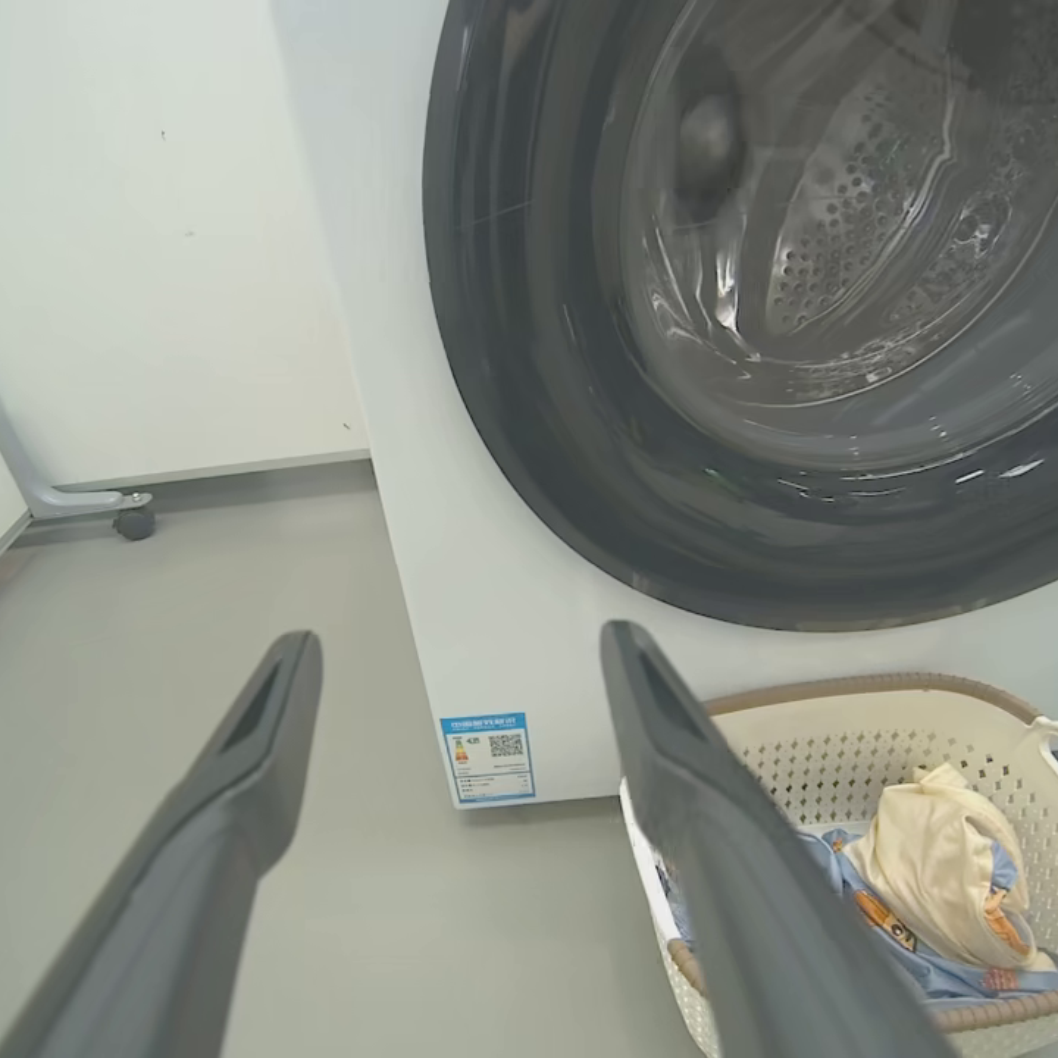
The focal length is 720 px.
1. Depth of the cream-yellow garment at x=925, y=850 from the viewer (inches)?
17.7 in
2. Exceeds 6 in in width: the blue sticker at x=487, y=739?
no
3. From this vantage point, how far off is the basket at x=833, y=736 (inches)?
20.9 in
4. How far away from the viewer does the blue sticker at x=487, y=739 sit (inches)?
21.9 in
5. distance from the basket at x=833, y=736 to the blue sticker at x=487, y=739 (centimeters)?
25.6 cm
